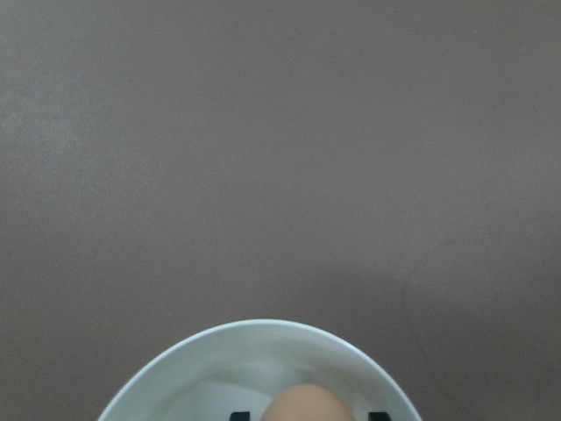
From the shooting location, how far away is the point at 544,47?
0.935ft

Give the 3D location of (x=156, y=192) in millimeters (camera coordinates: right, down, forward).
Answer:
(-65, -11, 213)

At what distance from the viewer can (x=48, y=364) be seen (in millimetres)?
175

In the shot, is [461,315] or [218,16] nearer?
[461,315]

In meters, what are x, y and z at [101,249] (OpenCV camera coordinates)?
(-0.087, 0.018, 0.197)

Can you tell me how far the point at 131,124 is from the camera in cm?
22.8

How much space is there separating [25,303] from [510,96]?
11.75 inches

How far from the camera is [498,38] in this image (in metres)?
0.285

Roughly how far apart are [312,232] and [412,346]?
0.072 meters

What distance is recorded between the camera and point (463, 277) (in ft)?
0.682

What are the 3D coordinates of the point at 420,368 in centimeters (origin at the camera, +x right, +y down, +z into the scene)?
(6.4, 7.2, 18.7)

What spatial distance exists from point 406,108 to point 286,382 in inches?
6.82

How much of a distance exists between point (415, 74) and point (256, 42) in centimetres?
10.4

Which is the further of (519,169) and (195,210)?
(519,169)

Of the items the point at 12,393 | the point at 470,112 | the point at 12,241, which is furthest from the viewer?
the point at 470,112

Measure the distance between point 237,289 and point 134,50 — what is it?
163mm

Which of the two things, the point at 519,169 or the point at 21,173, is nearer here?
the point at 21,173

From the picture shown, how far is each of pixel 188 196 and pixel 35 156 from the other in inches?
3.30

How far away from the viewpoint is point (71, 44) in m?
0.248

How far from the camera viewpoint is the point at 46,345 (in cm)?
17.8

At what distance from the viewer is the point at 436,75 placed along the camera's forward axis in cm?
26.4

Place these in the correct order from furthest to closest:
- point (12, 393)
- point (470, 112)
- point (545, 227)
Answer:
point (470, 112) > point (545, 227) > point (12, 393)

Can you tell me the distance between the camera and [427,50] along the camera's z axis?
0.895 ft
